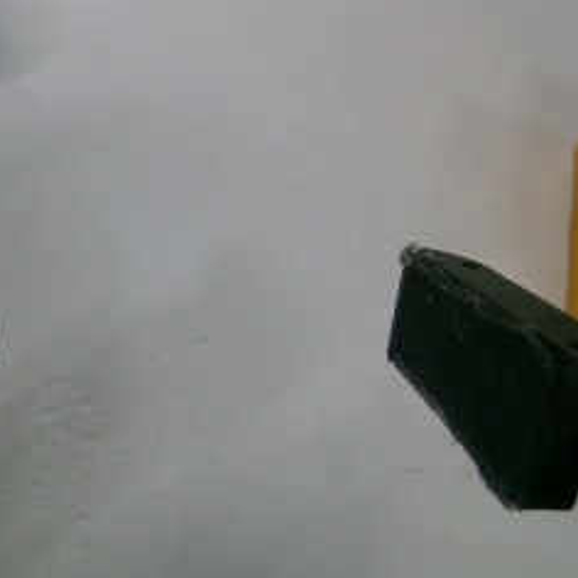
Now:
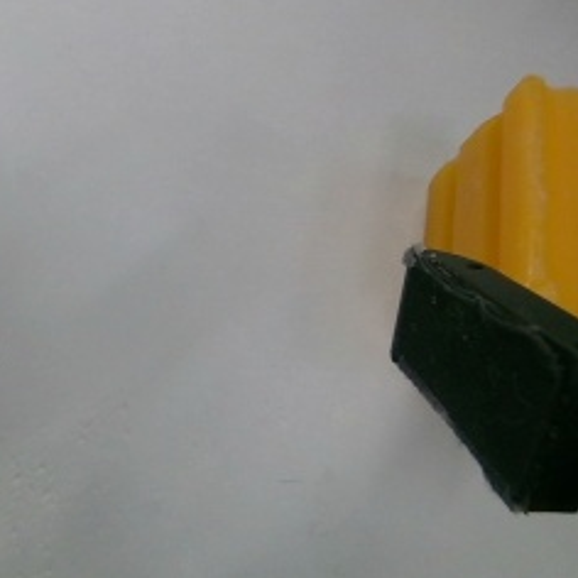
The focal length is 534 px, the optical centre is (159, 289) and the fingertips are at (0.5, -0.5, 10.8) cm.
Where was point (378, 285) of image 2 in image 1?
[520, 245]
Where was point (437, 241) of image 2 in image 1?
out of view
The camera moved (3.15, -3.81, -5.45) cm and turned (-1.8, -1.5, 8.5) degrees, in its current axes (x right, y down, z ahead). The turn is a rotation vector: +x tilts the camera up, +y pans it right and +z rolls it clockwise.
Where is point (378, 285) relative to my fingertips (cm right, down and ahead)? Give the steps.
Same point in image 1: (520, 245)
Lens distortion: small
With the camera's turn undone = (520, 245) rotated by (1.8, 1.5, -8.5) degrees = (530, 172)
Parallax in x = 530 - 378 = 152 px
Pixels from centre = 530 - 159 = 371 px
Depth = (focal length * move right - pixels from centre * move ahead) / parallax = (534 * 3.15 - 371 * (-5.45)) / 152 = (1682.1 - (-2021.95)) / 152 = 3704.05 / 152 = 24.4 cm
Right of the camera = (x - centre x) * depth / focal length = (378 - 159) * 24.4 / 534 = 10.0 cm
Down from the camera = (y - centre y) * depth / focal length = (285 - 289) * 24.4 / 534 = -0.2 cm
Offset = (right, down, depth) - fingertips = (10.0, -0.2, 24.4) - (0.5, -0.5, 10.8) = (9.5, 0.3, 13.6) cm
Would closing now pinch that exact spot? no
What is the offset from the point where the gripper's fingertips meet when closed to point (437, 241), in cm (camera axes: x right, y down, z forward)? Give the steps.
Same point in image 1: out of view, so can't triangulate
Depth ≈ 24.0 cm
Right of the camera = (x - centre x) * depth / focal length = (437 - 159) * 24.0 / 534 = 12.5 cm
Down from the camera = (y - centre y) * depth / focal length = (241 - 289) * 24.0 / 534 = -2.2 cm
Offset = (right, down, depth) - fingertips = (12.5, -2.2, 24.0) - (0.5, -0.5, 10.8) = (12.0, -1.7, 13.2) cm
Would closing now pinch that exact spot? no
